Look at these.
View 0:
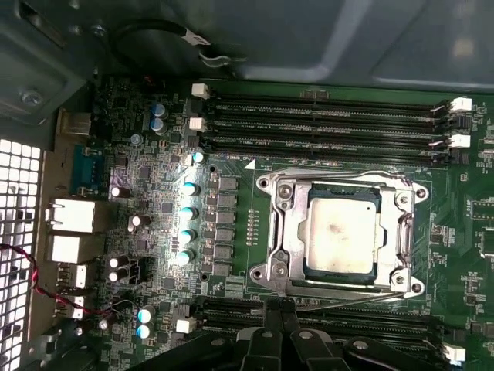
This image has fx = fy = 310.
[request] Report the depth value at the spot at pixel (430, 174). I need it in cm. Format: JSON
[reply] {"estimate_cm": 18.3}
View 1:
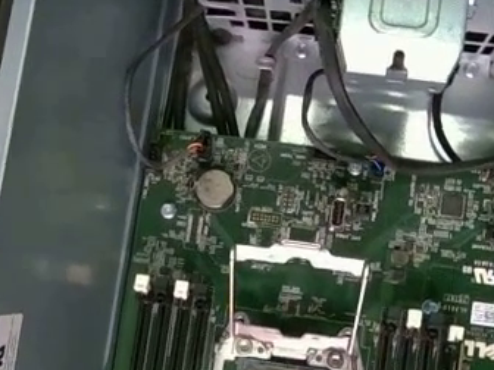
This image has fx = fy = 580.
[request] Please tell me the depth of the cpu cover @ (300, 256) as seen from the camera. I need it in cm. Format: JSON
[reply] {"estimate_cm": 29.9}
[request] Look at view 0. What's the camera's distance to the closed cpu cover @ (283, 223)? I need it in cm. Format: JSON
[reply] {"estimate_cm": 18.1}
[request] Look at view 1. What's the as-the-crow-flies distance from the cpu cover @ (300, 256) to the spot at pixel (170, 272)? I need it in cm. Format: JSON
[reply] {"estimate_cm": 6.9}
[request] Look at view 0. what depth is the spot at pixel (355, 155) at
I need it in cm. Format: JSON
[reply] {"estimate_cm": 18.4}
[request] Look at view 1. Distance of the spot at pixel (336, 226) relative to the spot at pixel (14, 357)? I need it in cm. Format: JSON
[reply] {"estimate_cm": 16.6}
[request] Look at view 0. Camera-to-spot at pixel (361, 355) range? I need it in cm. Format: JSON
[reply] {"estimate_cm": 9.8}
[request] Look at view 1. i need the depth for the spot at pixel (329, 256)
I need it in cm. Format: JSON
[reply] {"estimate_cm": 29.8}
